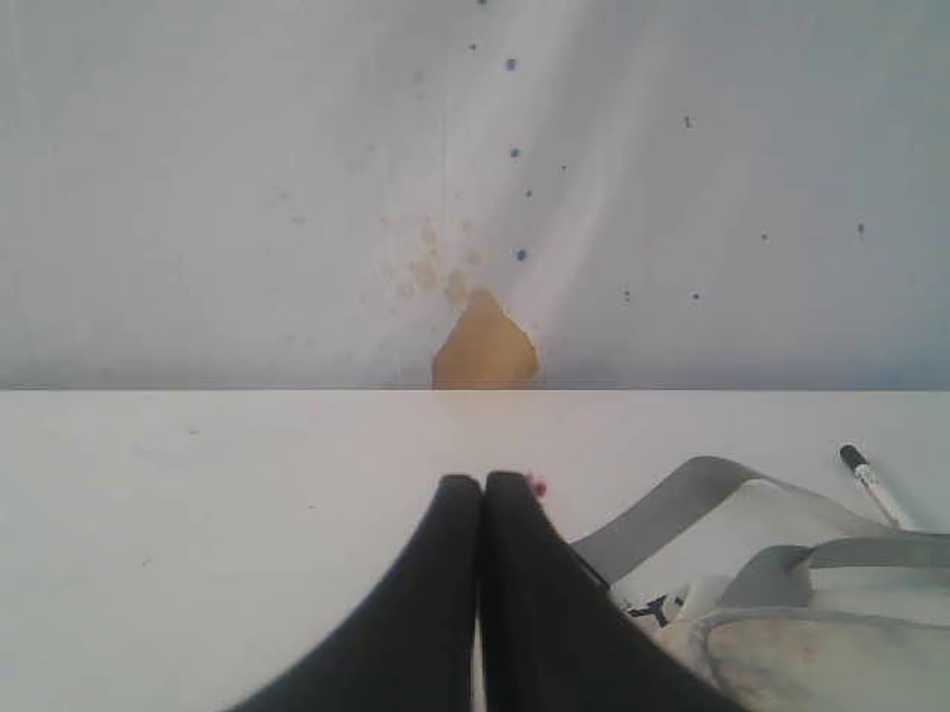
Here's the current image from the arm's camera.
(1) how much further does the gripper need to advance to be level with the bag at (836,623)
(a) 19.3 centimeters
(b) 13.7 centimeters
Solution: b
(2) What is the two-direction offset between the gripper axis and the bag?
(a) right: 14.5 centimeters / down: 14.7 centimeters
(b) right: 14.5 centimeters / up: 14.7 centimeters
(c) left: 14.5 centimeters / up: 14.7 centimeters
(d) left: 14.5 centimeters / down: 14.7 centimeters
Solution: a
